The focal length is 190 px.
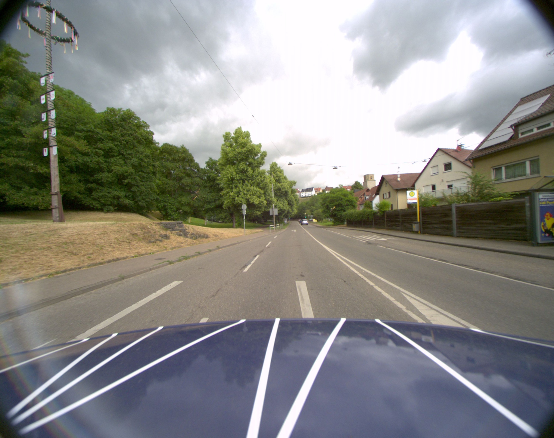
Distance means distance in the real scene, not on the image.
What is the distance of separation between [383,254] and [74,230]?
48.0ft

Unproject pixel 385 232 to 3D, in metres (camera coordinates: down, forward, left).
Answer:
(1.11, 19.68, -10.88)

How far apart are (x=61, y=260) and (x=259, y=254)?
725 cm

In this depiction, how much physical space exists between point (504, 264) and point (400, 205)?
33327 millimetres

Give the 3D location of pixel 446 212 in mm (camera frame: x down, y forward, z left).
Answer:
(-585, 12660, -10967)

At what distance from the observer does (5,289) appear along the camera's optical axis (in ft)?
15.5

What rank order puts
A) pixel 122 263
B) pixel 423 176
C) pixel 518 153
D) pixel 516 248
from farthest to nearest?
pixel 423 176 > pixel 518 153 > pixel 516 248 > pixel 122 263

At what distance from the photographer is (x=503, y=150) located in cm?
1577

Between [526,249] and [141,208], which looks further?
[141,208]

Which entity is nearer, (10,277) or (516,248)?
(10,277)

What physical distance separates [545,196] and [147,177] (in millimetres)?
37779

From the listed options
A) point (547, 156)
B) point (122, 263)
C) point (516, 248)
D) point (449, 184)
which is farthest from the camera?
point (449, 184)

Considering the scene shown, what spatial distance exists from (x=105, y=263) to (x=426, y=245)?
15.7 metres

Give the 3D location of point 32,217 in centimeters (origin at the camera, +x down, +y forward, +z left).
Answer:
(-33, 1819, 2300)

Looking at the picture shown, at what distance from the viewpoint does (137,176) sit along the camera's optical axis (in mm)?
27774

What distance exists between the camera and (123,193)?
25510 millimetres

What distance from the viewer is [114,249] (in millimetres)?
8459

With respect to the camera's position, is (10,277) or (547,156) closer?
(10,277)

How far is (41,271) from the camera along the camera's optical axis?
5850 mm

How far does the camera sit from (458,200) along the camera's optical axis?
12.7m

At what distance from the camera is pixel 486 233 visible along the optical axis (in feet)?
34.5

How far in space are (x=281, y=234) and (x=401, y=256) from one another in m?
14.6

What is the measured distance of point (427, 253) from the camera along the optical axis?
357 inches
